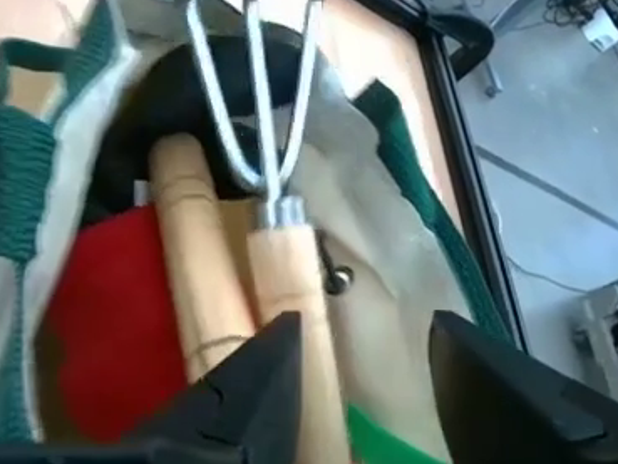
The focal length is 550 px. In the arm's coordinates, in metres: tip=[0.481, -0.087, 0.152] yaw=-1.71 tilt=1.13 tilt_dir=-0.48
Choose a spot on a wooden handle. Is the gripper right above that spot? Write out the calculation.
Wooden handle: at (213, 312)
Where the gripper would land: (317, 361)
Gap right in the picture ~ -0.022 m
Gap up in the picture ~ 0.010 m
Picture right, in the arm's axes = (cos(yaw), sin(yaw)) = (cos(-1.71), sin(-1.71)) = (-0.139, -0.990)
Picture up, in the arm's axes = (-sin(yaw), cos(yaw)) = (0.990, -0.139)
Move = gap right * picture right + gap up * picture up = -0.022 * (-0.139, -0.990) + 0.010 * (0.990, -0.139) = (0.013, 0.020) m
New position = tip + move = (0.481, -0.087) + (0.013, 0.020) = (0.494, -0.067) m
Distance to move = sqrt(0.013**2 + 0.020**2) = 0.024 m
Lined up (within 0.02 m)? 0.024 >= 0.02, so no
